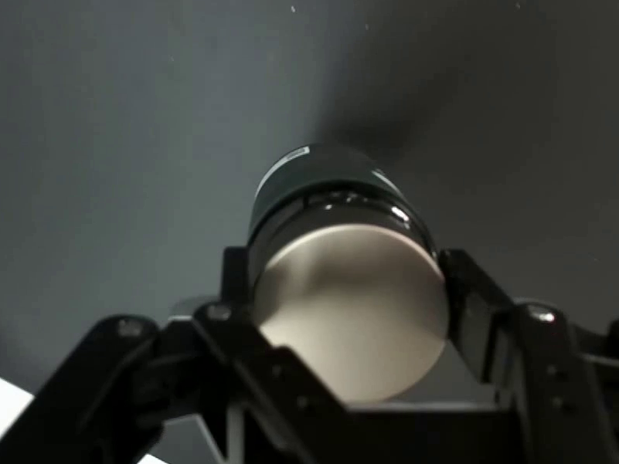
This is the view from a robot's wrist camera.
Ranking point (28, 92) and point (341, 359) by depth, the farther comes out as point (28, 92).
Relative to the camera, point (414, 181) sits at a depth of 368 millimetres.
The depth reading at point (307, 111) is 361 millimetres.
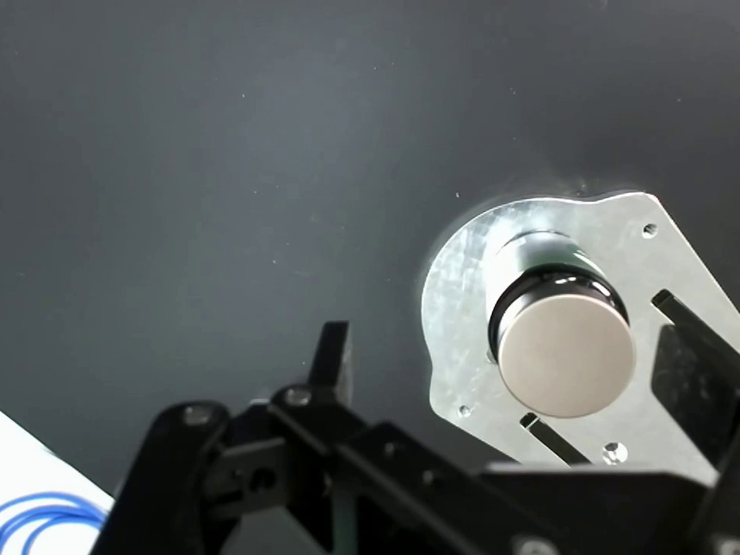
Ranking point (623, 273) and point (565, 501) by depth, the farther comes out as point (623, 273).
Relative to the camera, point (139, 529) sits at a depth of 83 millimetres.
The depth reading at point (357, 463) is 89 millimetres.
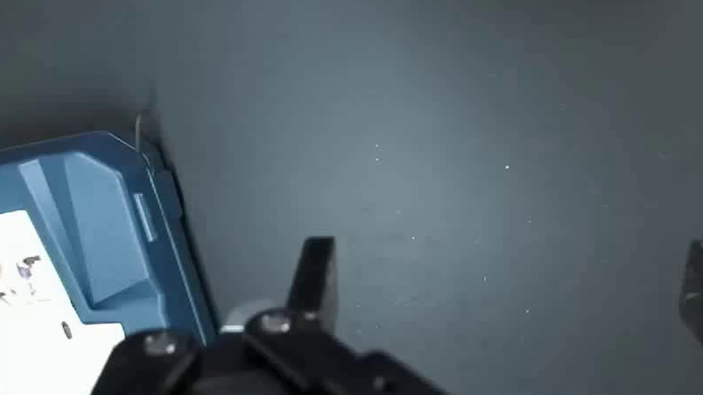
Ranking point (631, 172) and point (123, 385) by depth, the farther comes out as point (631, 172).
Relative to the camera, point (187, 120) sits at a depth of 597 millimetres.
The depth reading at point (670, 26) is 546 millimetres.
